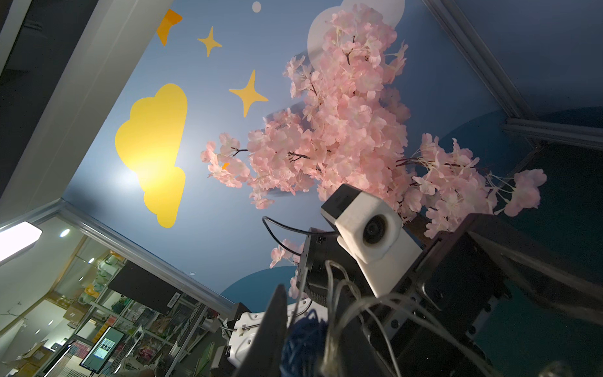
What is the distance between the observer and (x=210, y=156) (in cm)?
35.6

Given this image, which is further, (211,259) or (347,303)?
(211,259)

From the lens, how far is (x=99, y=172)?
564 millimetres

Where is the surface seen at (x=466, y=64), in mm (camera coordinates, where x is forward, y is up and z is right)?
(530, 290, 413)

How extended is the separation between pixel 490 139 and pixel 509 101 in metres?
0.098

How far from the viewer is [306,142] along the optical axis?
0.444 m

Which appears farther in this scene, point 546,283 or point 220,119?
point 220,119

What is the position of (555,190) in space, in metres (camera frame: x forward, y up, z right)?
(0.508, -0.005, 0.593)

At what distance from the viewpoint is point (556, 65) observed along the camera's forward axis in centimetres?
41.8

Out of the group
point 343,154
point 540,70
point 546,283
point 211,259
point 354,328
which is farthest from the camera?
point 211,259

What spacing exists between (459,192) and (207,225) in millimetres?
603

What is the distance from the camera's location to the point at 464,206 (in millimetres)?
322

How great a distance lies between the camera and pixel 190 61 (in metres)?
0.490

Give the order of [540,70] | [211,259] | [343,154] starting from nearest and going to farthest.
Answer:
[343,154] → [540,70] → [211,259]

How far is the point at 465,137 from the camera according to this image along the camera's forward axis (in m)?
0.597

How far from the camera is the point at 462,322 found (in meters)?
0.156

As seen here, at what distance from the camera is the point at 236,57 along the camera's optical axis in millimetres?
493

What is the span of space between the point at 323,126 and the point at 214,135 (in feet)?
1.029

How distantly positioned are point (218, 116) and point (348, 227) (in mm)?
500

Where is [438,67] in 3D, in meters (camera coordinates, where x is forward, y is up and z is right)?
(0.529, 0.283, 0.342)

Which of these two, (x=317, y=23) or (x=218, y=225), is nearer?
(x=317, y=23)

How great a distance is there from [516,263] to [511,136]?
661mm

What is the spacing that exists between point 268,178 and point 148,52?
41.1 centimetres
